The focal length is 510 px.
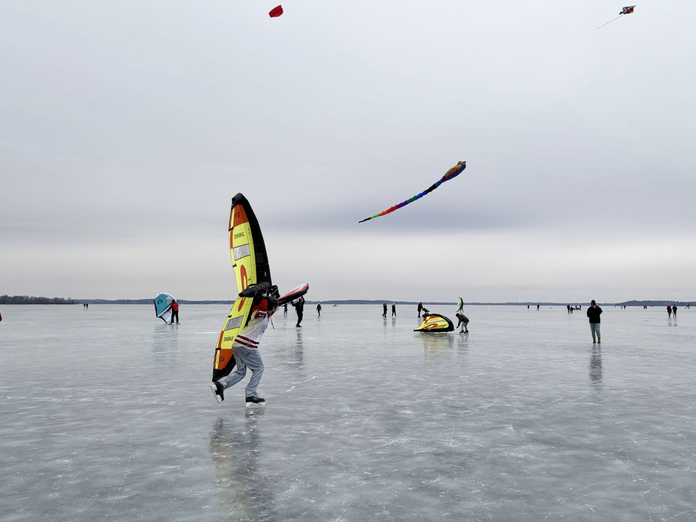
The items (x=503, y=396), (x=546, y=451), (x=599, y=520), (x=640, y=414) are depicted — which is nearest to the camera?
(x=599, y=520)

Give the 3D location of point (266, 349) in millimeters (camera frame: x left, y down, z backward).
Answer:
(2961, 3236, -18497)

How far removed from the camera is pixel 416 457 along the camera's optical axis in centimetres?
564

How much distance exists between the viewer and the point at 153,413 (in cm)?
797

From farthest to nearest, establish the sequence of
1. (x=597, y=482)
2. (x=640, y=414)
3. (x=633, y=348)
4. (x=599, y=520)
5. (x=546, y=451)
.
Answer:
(x=633, y=348), (x=640, y=414), (x=546, y=451), (x=597, y=482), (x=599, y=520)

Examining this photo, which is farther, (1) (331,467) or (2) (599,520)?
(1) (331,467)

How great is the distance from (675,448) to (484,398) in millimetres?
3407

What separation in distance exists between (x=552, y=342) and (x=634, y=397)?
13524 mm

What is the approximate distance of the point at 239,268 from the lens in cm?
936

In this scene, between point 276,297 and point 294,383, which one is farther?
point 294,383

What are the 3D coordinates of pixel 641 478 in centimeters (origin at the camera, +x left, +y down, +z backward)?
(-289, 215, -491)

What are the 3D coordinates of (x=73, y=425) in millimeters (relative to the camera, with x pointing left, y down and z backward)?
(3822, 2309, -7199)

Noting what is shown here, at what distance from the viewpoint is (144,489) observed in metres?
4.73

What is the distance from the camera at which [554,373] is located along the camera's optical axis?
12.2 m

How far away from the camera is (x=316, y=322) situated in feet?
141

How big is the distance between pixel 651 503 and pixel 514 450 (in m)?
1.70

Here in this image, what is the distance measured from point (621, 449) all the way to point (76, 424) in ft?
23.5

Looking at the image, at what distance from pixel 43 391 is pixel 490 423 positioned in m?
8.39

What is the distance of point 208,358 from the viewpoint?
1543 centimetres

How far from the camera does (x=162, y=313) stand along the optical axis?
39.3m

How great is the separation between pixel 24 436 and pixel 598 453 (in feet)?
23.3

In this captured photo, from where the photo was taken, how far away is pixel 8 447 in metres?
6.17
